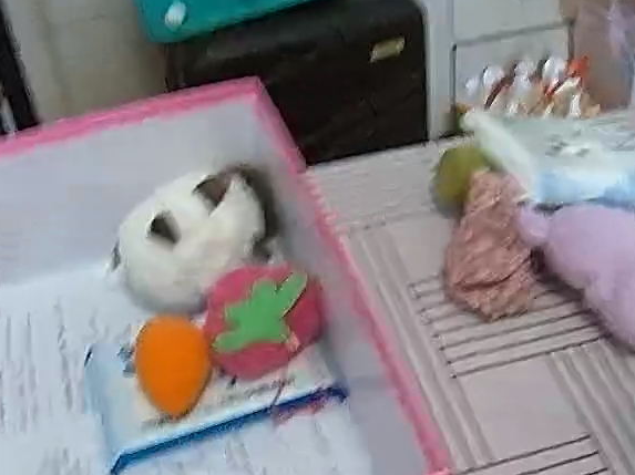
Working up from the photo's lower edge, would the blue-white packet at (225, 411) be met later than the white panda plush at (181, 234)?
no

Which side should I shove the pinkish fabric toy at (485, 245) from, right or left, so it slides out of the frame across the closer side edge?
left

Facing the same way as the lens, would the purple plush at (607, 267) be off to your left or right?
right

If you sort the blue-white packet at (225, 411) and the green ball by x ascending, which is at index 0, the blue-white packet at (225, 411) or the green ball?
the blue-white packet

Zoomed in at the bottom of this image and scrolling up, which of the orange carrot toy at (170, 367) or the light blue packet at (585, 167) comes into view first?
the orange carrot toy

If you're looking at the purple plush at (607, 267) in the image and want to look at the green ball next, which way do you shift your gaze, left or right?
left

